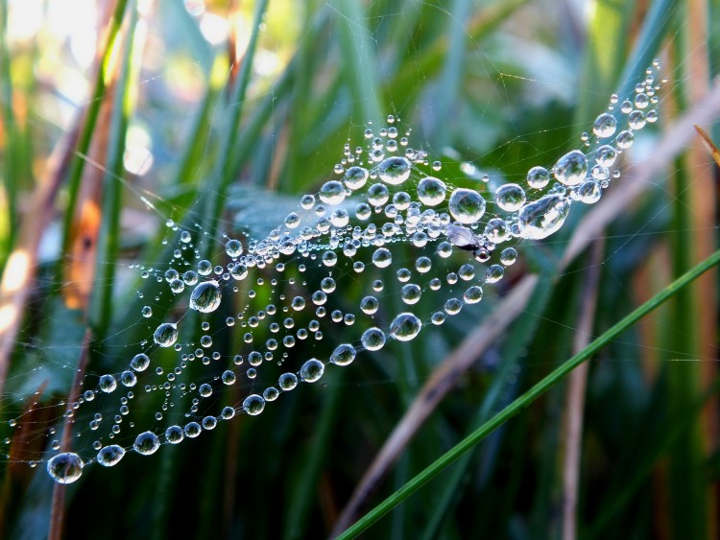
Operator: The chain of droplets near <354, 233>: how long? A rough figure will do. Write numbers in words.
Robot: six centimetres
